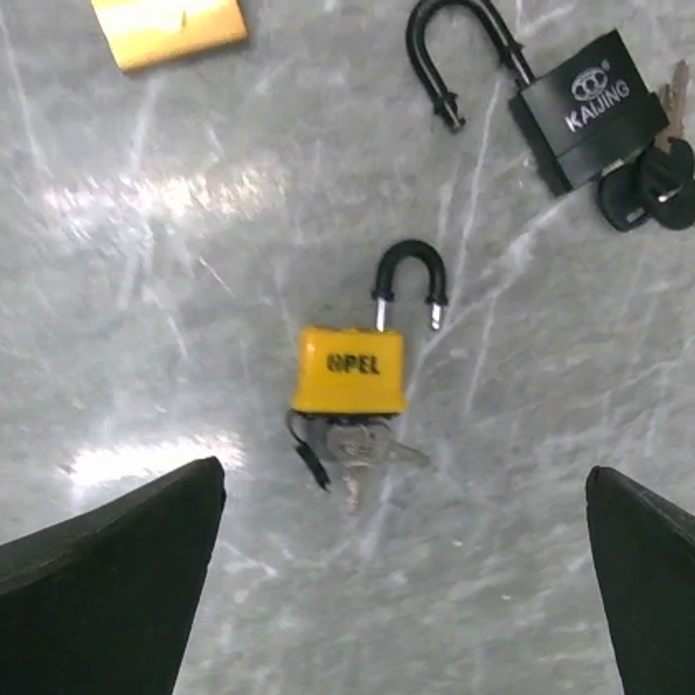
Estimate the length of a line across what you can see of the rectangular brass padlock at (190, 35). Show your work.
Real size ~ 5.0 cm
Endpoints: (106, 35), (246, 35)
Size in pixels = 246 - 106 = 140 px
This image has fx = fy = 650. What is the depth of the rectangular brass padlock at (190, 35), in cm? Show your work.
Distance from the camera = focal length * real size / size in pixels = 650 * 5.0 / 140 = 23.2 cm
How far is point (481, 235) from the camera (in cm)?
29.9
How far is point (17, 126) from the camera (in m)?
0.248
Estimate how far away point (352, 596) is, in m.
0.326
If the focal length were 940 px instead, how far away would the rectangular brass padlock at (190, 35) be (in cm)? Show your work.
Distance from the camera = focal length * real size / size in pixels = 940 * 5.0 / 140 = 33.6 cm
